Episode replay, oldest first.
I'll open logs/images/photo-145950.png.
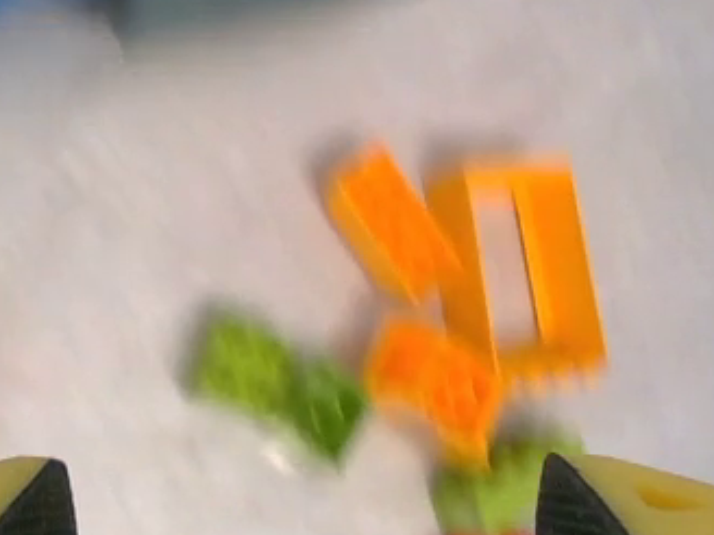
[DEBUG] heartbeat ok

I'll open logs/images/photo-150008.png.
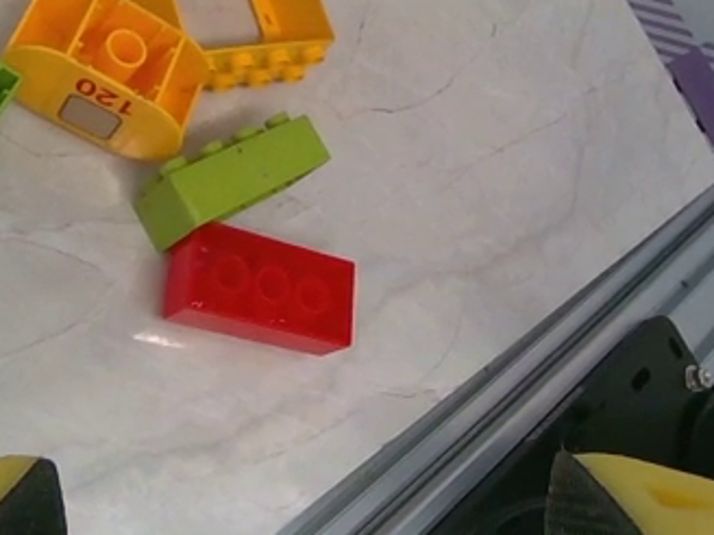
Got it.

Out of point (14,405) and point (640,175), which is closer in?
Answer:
point (14,405)
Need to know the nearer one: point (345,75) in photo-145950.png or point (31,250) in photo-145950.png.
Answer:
Should be point (31,250) in photo-145950.png.
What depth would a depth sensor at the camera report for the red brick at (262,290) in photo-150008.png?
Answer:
28.8 cm from the camera.
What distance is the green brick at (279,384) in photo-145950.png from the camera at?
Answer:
It's about 32.7 cm away.
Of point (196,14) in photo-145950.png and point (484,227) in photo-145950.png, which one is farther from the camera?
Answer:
I'd go with point (484,227) in photo-145950.png.
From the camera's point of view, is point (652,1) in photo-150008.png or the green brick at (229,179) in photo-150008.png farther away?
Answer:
Point (652,1) in photo-150008.png.
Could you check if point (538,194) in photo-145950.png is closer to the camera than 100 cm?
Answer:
Yes
